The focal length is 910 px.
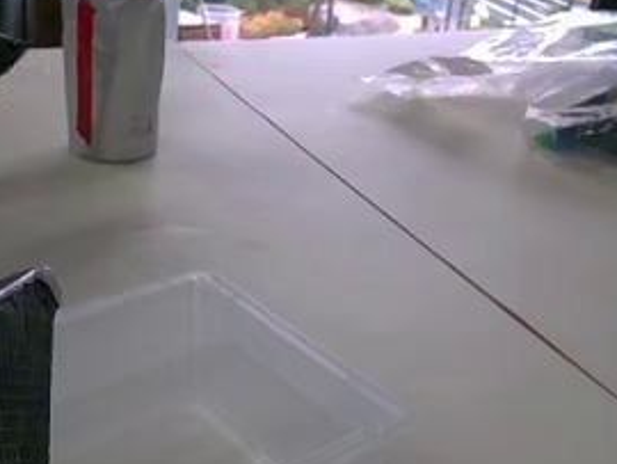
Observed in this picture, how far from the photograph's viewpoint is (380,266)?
0.435m

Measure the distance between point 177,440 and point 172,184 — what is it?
0.220m

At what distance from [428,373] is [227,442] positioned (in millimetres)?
86

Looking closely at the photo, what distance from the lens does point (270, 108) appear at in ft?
2.095

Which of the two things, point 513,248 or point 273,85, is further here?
point 273,85

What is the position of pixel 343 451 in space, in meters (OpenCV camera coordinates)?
(0.010, 0.063, 0.260)

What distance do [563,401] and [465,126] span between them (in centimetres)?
33.7

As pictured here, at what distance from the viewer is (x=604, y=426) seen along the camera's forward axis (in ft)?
1.105

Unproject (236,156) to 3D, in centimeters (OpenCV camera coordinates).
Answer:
(-4.4, -4.6, 54.5)

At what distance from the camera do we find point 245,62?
0.739 metres

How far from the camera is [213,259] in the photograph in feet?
1.397

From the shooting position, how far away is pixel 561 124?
0.596m

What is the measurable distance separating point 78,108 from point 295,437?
0.291 m

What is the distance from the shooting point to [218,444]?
0.310m

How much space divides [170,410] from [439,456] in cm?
9.6

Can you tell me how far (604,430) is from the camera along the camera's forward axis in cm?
33.5

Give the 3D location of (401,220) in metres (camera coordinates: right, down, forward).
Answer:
(0.050, -0.006, 0.489)

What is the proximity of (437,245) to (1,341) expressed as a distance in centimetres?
39.3

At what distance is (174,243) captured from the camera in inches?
17.26
